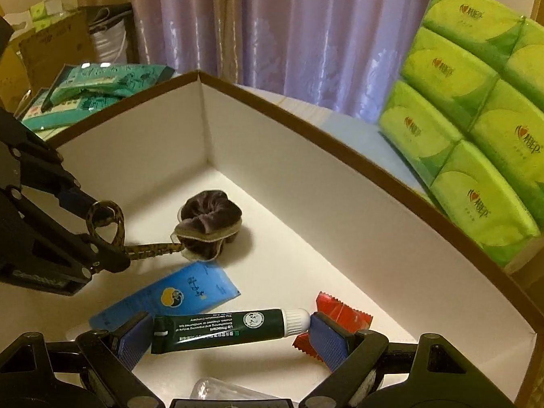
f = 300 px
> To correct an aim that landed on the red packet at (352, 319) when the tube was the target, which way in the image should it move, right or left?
left
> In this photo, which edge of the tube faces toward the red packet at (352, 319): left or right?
right
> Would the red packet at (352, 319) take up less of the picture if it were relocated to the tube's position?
no
